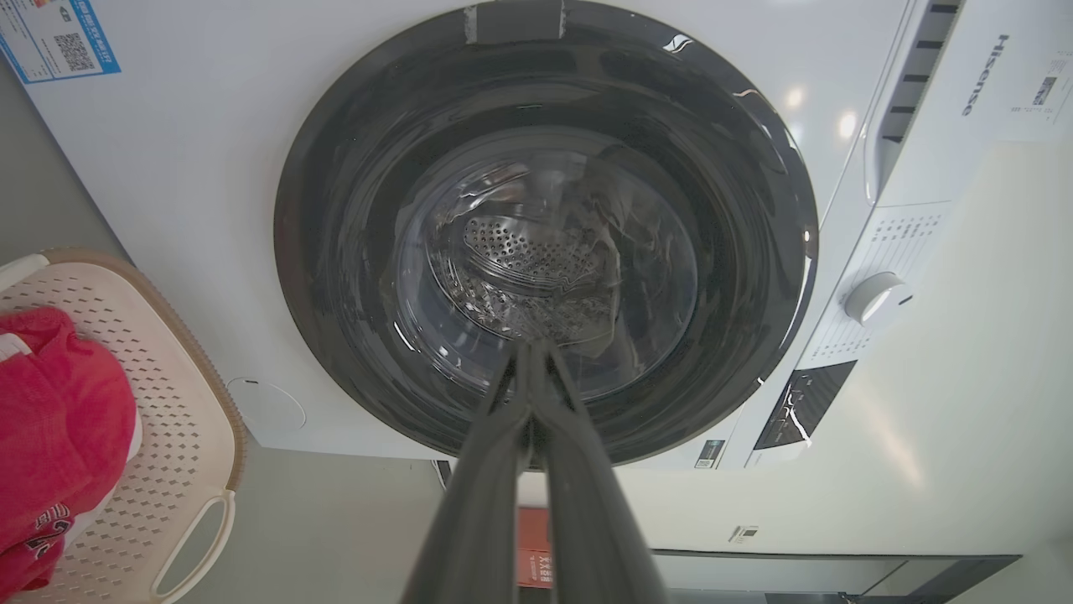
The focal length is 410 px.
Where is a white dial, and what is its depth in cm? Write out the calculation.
Position in the image: (877, 300)
Edges: (858, 321), (898, 277)
Span in pixels = √((898 - 858)² + (321 - 277)²) = 59 px
Actual span ≈ 5.4 cm
Depth = focal length × actual span / span in pixels = 410 × 5.4 / 59 = 37.5 cm
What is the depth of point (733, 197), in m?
0.327
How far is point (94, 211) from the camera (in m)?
0.392
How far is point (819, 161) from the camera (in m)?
0.318
